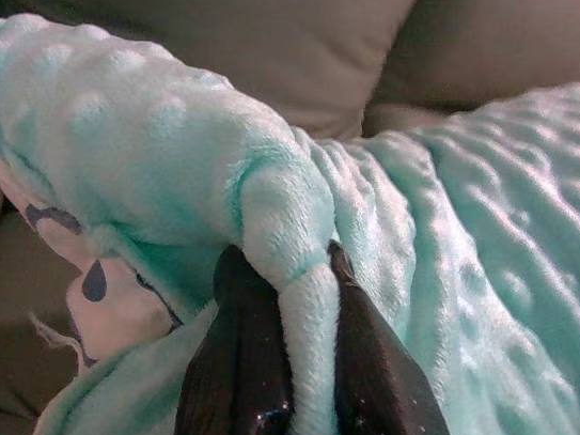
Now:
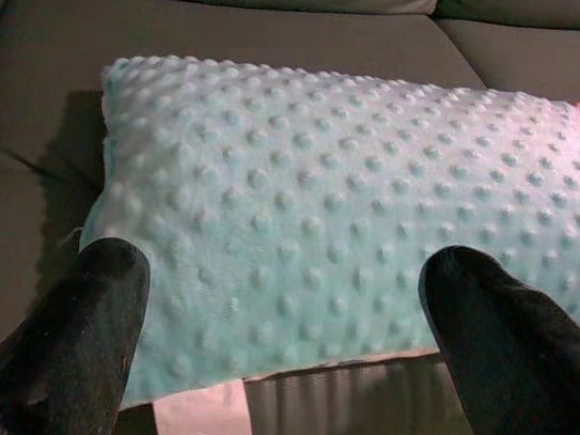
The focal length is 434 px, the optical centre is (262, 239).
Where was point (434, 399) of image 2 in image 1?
out of view
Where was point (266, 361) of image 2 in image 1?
out of view
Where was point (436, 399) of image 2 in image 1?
out of view
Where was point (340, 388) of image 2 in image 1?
out of view
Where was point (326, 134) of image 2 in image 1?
hidden
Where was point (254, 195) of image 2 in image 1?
out of view
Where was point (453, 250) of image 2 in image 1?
on the gripper
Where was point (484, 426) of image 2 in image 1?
on the gripper
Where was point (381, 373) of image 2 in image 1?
out of view
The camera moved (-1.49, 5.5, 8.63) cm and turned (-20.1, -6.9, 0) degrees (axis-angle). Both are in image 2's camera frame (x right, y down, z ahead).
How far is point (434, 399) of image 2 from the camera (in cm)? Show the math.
In image 1: out of view, so can't triangulate
Depth by eye ≈ 28.3 cm
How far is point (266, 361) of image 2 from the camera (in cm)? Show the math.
In image 1: out of view, so can't triangulate
Depth by eye ≈ 20.4 cm
